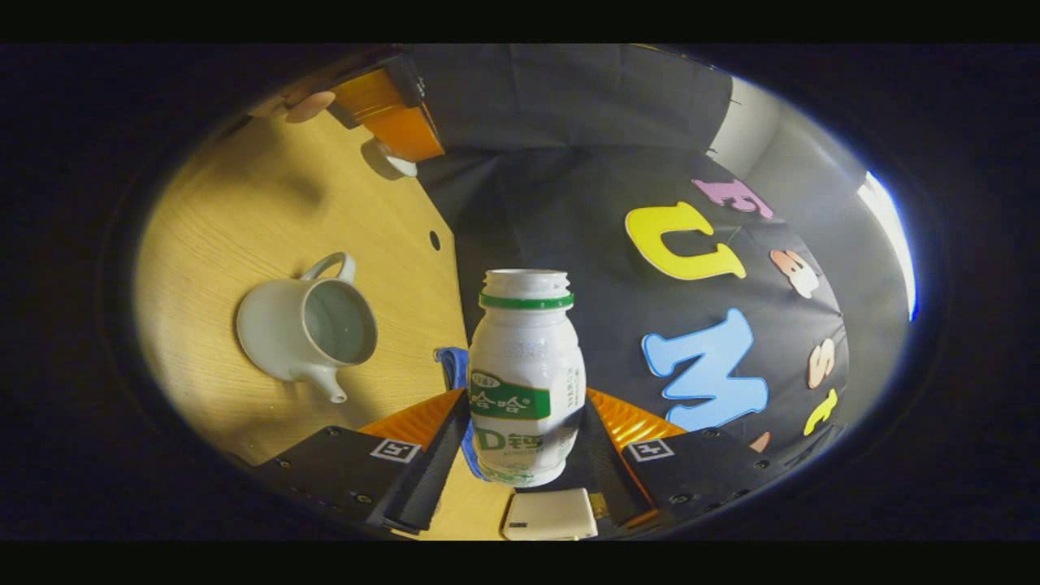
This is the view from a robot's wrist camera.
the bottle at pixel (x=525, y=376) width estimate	55 millimetres
